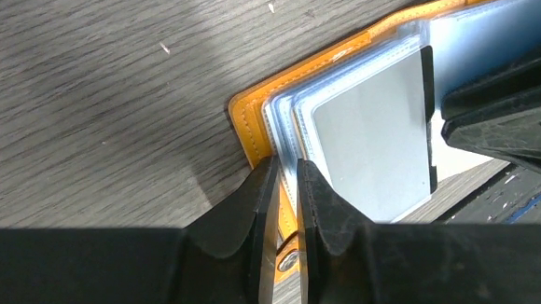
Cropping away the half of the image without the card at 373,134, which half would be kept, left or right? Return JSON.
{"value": "right"}
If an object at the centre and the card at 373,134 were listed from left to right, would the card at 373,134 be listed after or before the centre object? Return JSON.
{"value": "after"}
